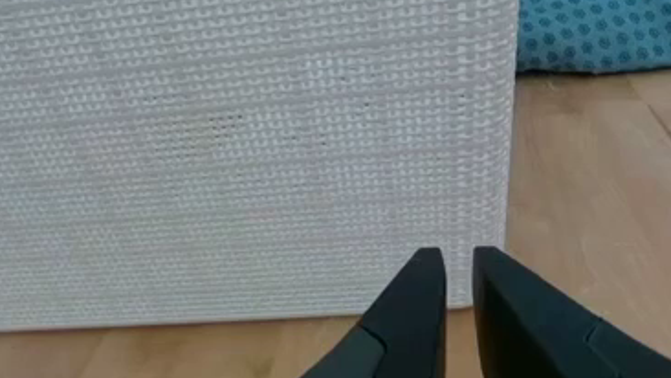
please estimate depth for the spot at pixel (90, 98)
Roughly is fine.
217 mm
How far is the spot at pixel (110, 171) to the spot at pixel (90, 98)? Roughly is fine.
34 mm
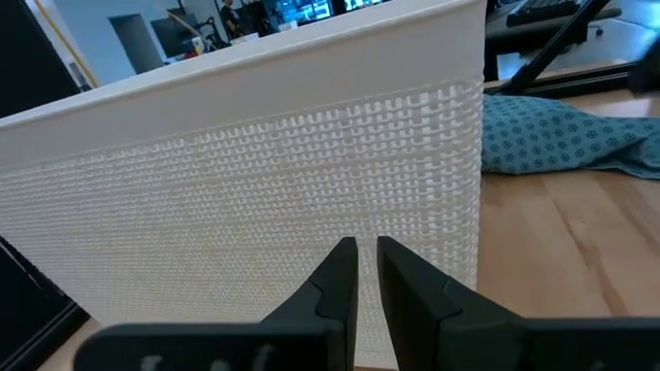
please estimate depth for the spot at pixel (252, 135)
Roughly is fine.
118 mm
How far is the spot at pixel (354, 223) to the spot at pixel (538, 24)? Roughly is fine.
1025 mm
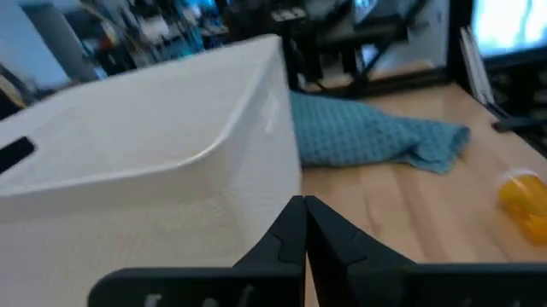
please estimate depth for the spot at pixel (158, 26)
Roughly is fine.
3392 mm
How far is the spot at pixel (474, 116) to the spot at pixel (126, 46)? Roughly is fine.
3902 mm
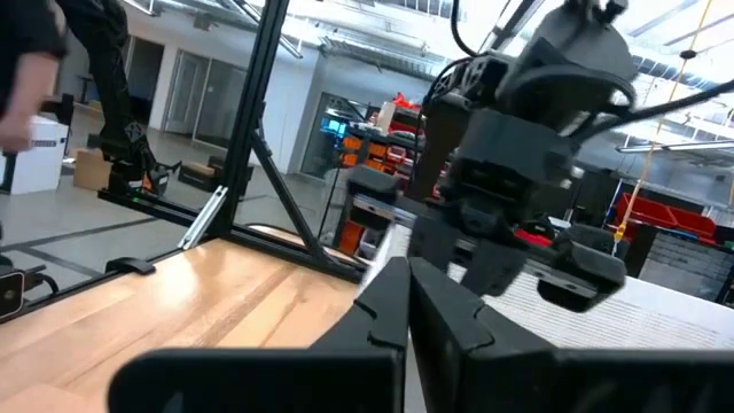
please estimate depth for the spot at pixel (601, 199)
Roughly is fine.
4143 mm
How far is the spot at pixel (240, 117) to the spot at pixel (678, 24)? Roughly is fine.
4007 mm
